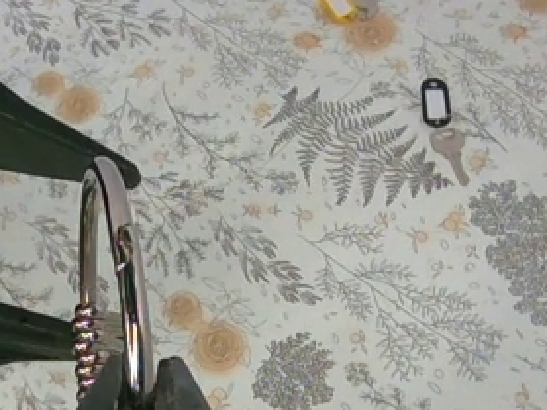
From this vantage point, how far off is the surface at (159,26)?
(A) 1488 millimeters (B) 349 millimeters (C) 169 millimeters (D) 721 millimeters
D
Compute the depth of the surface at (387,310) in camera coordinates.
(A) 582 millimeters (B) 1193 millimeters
A
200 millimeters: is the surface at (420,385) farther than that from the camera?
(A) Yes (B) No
A
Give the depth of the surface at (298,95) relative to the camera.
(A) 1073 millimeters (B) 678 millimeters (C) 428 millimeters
B
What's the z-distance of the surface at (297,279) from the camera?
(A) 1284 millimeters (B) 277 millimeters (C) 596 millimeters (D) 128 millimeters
C
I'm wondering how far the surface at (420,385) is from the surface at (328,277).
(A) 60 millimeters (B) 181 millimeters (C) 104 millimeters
C
